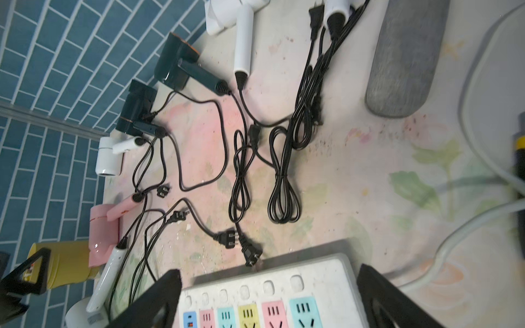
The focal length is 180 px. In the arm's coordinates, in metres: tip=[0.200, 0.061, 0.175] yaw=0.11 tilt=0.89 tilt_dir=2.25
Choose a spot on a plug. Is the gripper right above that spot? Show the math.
Plug: pixel (252, 254)
Where the gripper would land: (338, 242)
Gap right in the picture ≈ -0.123 m
Gap up in the picture ≈ -0.024 m
Picture right, in the arm's axes = (cos(yaw), sin(yaw)) = (cos(0.11), sin(0.11)) = (0.994, 0.110)
Picture up, in the arm's axes = (-sin(yaw), cos(yaw)) = (-0.110, 0.994)
Move = gap right · picture right + gap up · picture up = -0.123 · (0.994, 0.110) + (-0.024) · (-0.110, 0.994) = (-0.120, -0.037) m
Target = tip + move = (0.200, 0.061) + (-0.120, -0.037) = (0.080, 0.024) m
Distance to move = √((-0.120)² + (-0.037)²) = 0.126 m
Lined up (within 0.02 m)? 0.126 ≥ 0.02, so no
